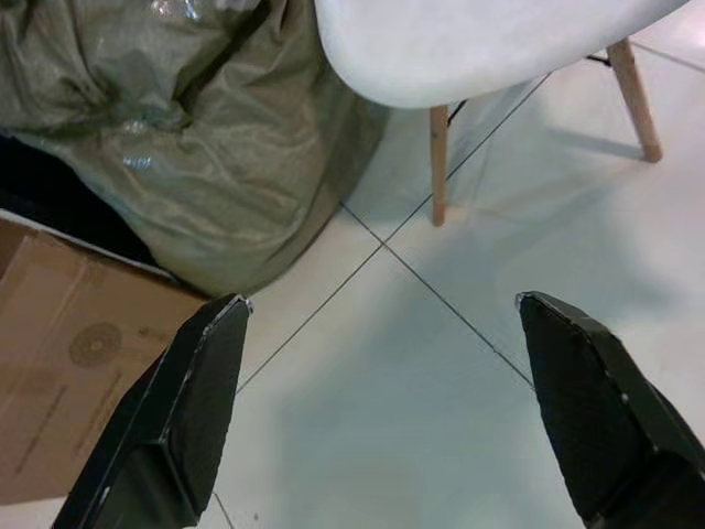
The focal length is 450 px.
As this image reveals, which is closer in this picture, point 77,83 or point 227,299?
point 227,299

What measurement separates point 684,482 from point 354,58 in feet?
1.69

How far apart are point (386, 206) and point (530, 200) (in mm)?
270

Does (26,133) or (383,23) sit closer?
(383,23)

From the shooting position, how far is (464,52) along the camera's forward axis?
17.77 inches

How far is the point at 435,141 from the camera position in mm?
739

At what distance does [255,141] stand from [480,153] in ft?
1.40

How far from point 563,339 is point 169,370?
76mm

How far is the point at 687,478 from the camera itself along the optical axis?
0.207ft

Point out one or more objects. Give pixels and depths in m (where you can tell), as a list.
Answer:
- floor tiles (441,374)
- white chair (486,45): 0.445 m
- cardboard box (65,374): 0.724 m

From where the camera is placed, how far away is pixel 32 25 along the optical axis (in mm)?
566

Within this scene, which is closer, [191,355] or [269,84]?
[191,355]

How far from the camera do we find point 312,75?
0.66 meters

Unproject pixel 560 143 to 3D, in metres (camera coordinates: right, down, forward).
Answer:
(0.365, -0.214, 0.799)

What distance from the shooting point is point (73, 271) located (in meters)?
0.67

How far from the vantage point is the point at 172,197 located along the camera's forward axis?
2.458 feet

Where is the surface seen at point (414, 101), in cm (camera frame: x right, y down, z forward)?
(6.2, -17.3, 48.0)

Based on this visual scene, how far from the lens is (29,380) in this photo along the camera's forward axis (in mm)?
683
